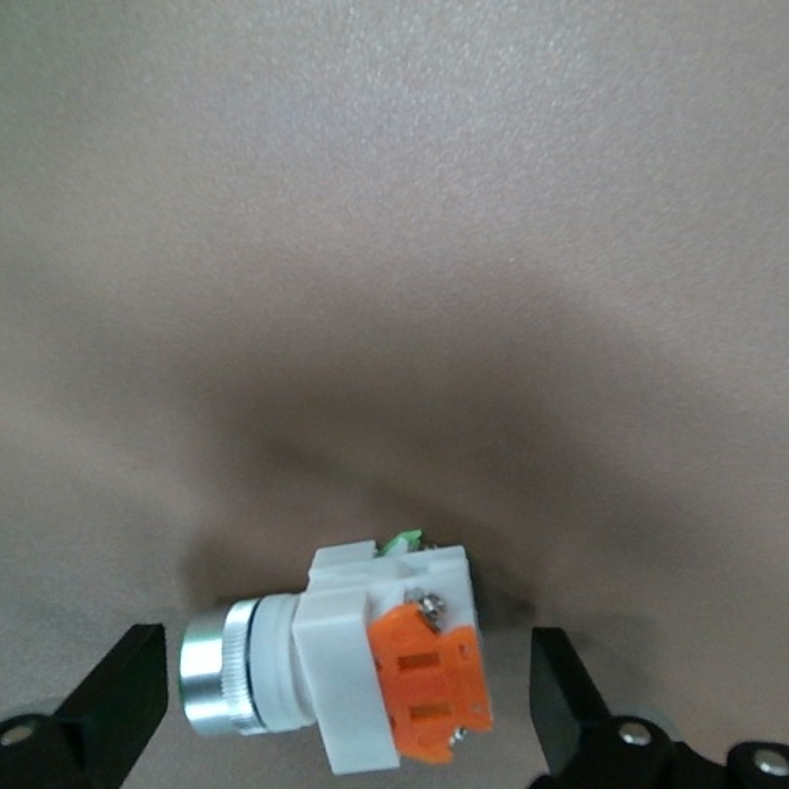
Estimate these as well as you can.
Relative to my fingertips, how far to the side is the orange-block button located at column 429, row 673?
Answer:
right 0.018 metres
